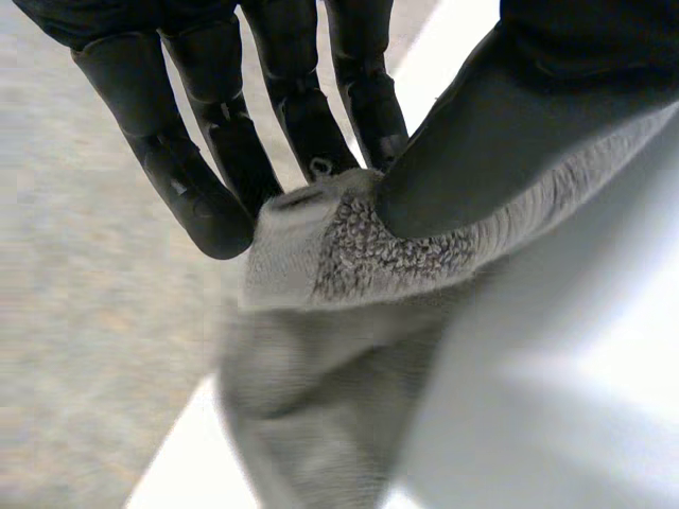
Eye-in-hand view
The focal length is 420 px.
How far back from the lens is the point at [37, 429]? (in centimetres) approximately 51.9 centimetres
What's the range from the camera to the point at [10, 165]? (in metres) approximately 0.511 metres
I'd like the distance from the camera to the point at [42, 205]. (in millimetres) approximately 526 millimetres
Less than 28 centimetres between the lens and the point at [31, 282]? no
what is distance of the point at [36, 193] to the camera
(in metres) approximately 0.523 metres
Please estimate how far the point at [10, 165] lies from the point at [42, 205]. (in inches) approximately 2.3 inches
